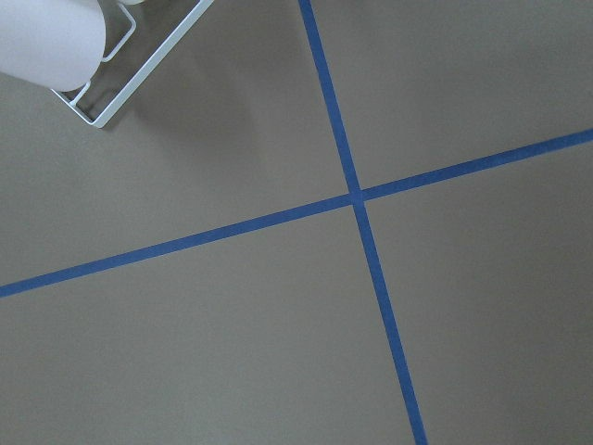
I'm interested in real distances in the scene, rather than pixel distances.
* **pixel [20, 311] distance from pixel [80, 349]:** 6.6 centimeters
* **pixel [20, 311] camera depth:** 39.1 centimeters
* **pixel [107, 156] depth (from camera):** 38.2 centimeters
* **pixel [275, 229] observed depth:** 37.0 centimeters
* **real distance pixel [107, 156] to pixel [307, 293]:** 21.4 centimeters
